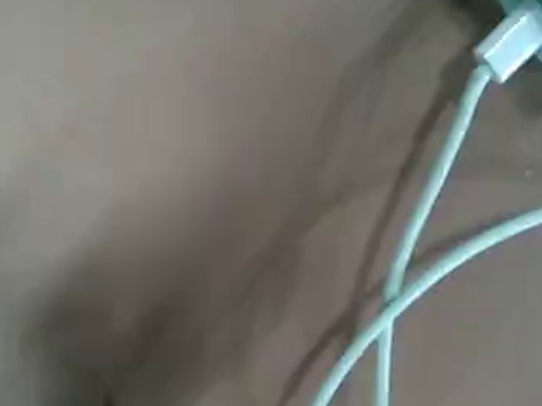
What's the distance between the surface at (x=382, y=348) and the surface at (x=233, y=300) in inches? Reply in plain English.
Straight-line distance, the surface at (x=382, y=348) to the surface at (x=233, y=300): 1.7 in.
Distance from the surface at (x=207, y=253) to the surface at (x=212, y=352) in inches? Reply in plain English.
Straight-line distance, the surface at (x=212, y=352) to the surface at (x=207, y=253): 1.1 in.
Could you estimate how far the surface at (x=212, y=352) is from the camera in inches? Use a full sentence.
Along the camera's viewing axis, the surface at (x=212, y=352) is 5.9 in out.
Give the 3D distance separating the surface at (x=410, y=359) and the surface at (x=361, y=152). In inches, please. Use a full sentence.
Taking depth into account, the surface at (x=410, y=359) and the surface at (x=361, y=152) are 2.4 in apart.
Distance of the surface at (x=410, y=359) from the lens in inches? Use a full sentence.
The surface at (x=410, y=359) is at a depth of 6.3 in.
